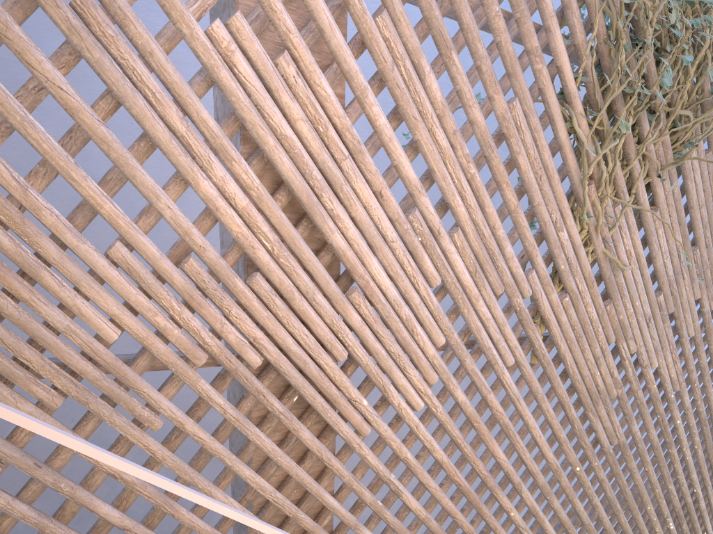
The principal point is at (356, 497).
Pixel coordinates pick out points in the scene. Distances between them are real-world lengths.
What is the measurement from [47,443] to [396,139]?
6.47 feet

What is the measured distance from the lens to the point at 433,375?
152 centimetres

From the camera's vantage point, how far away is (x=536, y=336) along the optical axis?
171cm

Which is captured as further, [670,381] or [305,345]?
[670,381]

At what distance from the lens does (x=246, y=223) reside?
1127 mm

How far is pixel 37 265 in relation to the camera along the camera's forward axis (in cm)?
94

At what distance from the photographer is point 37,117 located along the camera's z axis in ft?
6.86

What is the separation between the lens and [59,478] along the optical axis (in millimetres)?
1068

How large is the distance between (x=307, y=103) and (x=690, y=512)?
2.62m

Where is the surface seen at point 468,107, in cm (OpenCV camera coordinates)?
(26, -90, 132)

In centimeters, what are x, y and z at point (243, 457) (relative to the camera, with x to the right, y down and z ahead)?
(-27, -9, 134)

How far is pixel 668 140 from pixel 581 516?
4.16 feet

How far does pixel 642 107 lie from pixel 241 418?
4.90 ft

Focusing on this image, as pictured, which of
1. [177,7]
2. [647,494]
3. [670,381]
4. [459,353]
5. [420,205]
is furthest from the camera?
[647,494]

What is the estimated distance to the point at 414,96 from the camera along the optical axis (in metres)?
1.23

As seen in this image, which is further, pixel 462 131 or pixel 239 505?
pixel 462 131

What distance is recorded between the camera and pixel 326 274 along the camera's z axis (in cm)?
125

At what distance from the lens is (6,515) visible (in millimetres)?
1092

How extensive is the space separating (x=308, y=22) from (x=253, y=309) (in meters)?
0.56

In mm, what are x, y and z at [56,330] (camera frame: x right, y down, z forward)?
(-543, -301, 1035)

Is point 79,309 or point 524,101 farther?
point 524,101

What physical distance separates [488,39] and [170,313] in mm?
2756

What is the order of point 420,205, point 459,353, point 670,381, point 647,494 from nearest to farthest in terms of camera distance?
1. point 420,205
2. point 459,353
3. point 670,381
4. point 647,494
